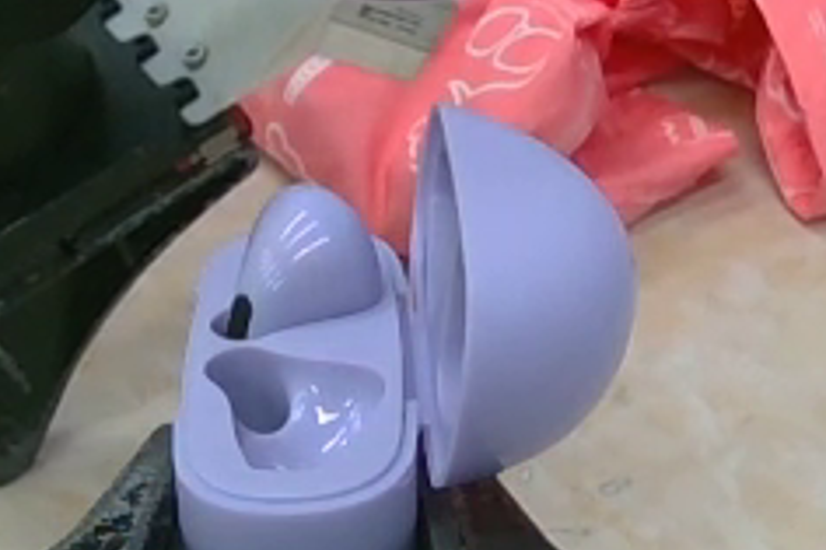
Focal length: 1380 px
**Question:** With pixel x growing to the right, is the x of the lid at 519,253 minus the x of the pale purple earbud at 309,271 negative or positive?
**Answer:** positive

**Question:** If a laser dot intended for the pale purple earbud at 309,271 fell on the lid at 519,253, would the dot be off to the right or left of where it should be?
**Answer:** right

